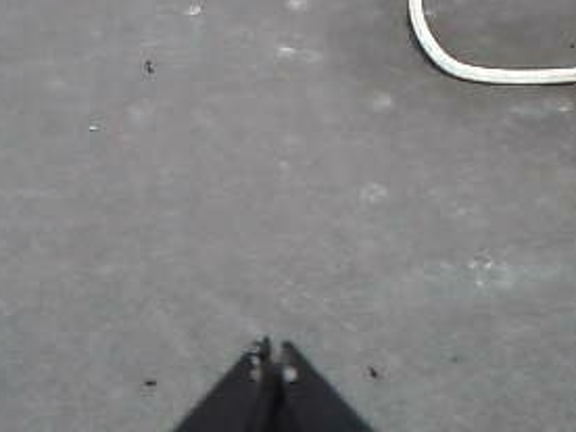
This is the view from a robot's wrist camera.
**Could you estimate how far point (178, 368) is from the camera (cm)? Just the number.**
31.3

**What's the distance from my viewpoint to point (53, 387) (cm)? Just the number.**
30.6

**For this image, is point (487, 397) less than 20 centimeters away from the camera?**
No

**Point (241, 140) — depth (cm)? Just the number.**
44.2

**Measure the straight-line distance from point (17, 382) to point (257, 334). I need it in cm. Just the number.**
8.0

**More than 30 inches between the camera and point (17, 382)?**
No

